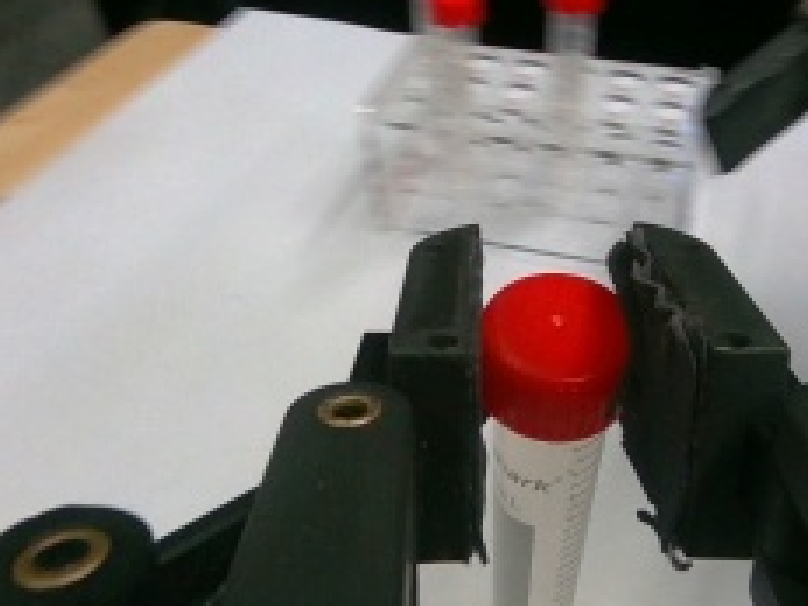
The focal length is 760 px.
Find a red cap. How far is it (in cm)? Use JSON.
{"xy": [557, 352], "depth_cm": 9.0}
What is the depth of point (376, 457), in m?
0.07
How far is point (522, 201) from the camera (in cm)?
36.1
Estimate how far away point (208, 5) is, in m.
1.44
